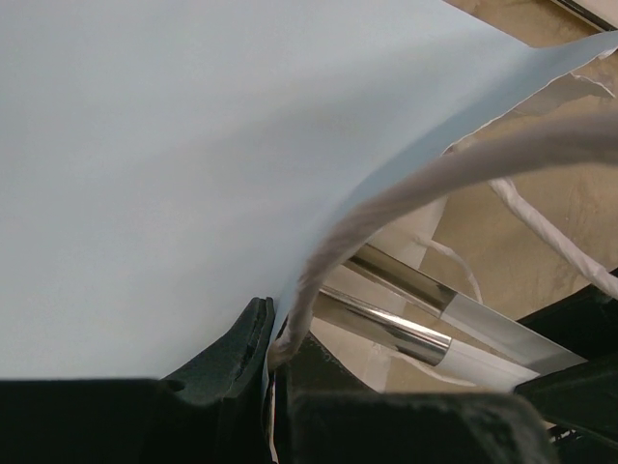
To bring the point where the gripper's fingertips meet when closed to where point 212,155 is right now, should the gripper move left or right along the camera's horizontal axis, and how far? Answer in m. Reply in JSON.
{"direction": "left", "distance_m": 0.050}

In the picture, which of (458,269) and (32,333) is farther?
(458,269)

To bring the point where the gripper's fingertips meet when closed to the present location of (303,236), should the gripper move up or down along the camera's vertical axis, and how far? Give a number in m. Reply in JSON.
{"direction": "up", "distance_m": 0.023}

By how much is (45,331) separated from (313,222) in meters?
0.174

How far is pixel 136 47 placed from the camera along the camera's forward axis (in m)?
0.255

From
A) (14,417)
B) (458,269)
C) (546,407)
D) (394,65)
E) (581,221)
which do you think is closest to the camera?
(14,417)

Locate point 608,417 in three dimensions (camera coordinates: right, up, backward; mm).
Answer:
(125, -77, -175)

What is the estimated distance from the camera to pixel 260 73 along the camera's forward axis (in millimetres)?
271

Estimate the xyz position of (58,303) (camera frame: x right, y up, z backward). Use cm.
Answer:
(-15.1, -4.3, -24.4)

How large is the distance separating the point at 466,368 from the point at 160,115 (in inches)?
8.78

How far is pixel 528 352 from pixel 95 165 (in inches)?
10.20

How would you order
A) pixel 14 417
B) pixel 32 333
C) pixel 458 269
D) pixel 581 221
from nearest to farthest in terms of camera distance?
pixel 14 417 → pixel 32 333 → pixel 458 269 → pixel 581 221

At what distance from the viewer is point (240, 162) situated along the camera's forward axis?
266 mm

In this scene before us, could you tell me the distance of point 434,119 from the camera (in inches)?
10.61

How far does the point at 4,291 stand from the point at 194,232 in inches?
4.55

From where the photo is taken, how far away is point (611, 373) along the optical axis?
0.551ft

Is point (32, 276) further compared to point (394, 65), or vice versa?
point (394, 65)

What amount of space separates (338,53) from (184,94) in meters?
0.105

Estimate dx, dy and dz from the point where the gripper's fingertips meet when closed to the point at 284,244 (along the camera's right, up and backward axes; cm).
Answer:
(-0.4, 1.8, -11.3)

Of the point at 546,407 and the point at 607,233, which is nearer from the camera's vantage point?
the point at 546,407

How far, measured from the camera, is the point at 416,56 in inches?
11.02

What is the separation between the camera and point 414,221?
1.002 feet

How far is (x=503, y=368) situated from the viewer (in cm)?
19.1

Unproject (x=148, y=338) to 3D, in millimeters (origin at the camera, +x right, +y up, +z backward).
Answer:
(-99, -66, -252)

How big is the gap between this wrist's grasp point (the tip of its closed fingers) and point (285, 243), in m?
0.115

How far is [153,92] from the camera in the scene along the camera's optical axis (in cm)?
25.6

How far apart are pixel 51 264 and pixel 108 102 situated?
4.08 inches
